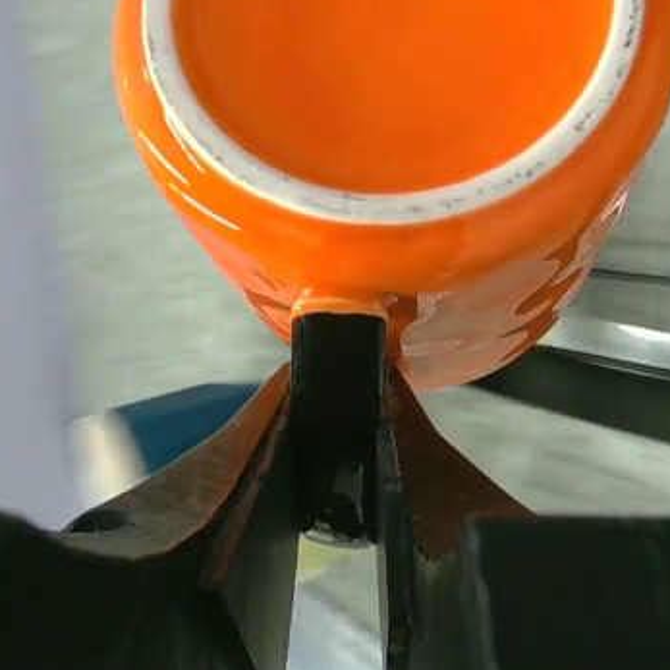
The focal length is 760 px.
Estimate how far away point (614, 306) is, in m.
0.299
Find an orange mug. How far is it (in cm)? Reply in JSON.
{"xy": [396, 39], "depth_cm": 10.7}
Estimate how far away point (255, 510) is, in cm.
8.2
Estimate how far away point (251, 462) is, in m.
0.095
